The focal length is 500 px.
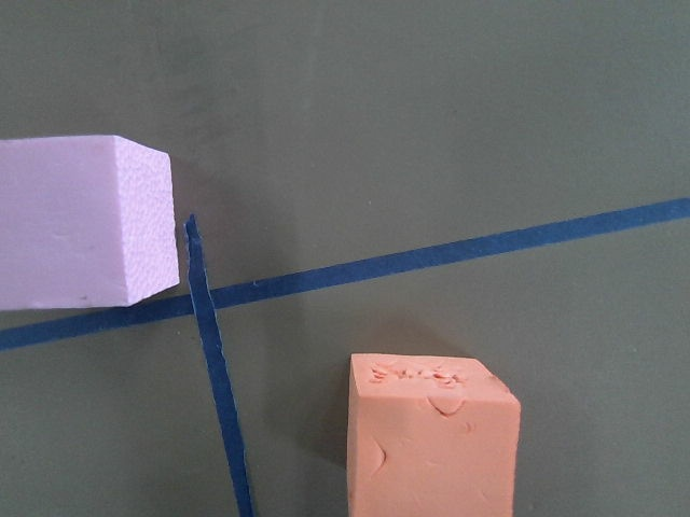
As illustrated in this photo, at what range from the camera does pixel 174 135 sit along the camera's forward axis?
23.0cm

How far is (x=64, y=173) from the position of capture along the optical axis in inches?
6.78

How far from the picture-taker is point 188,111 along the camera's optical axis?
0.229 metres

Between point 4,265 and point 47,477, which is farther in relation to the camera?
point 47,477

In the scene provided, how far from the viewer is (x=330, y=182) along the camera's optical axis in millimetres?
235

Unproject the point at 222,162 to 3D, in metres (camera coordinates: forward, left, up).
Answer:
(0.232, 0.057, 0.046)

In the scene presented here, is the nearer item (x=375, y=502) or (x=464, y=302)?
(x=375, y=502)

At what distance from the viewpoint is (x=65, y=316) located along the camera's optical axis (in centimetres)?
23.5

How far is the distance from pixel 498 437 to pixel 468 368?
4.6 cm

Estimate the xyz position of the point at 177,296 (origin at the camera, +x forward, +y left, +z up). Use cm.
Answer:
(23.7, 7.9, -1.7)

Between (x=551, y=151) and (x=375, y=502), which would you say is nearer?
(x=375, y=502)

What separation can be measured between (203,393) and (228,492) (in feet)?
0.169

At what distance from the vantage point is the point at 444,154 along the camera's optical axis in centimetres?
23.6

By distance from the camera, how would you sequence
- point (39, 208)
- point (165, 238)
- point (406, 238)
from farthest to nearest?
1. point (406, 238)
2. point (165, 238)
3. point (39, 208)

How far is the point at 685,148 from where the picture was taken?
0.239 metres

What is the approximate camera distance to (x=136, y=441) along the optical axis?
242 mm

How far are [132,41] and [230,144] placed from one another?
0.063 meters

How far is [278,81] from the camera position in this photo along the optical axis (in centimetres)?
23.0

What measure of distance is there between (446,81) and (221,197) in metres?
0.118

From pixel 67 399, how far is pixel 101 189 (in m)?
0.122

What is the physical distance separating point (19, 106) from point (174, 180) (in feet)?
0.250

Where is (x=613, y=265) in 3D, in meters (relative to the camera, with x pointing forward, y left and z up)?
(0.243, -0.131, -0.002)

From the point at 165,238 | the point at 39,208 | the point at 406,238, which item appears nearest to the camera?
the point at 39,208
